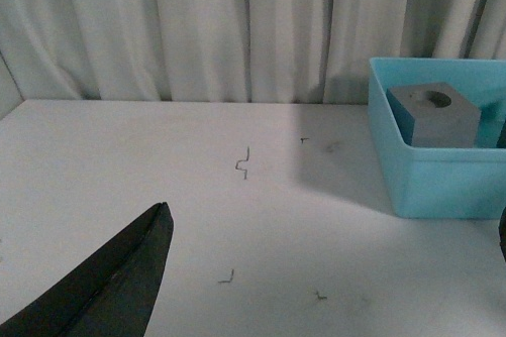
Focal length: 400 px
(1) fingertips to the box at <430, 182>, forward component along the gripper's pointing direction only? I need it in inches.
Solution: ~10.1 in
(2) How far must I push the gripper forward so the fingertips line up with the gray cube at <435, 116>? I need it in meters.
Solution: ~0.346 m
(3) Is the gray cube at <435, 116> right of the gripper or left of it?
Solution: right
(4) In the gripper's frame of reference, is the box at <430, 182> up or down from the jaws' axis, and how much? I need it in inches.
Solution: 7.7 in down
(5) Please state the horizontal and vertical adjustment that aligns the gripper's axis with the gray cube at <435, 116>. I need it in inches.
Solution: 6.6 in right / 6.6 in down
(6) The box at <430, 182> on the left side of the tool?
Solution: no
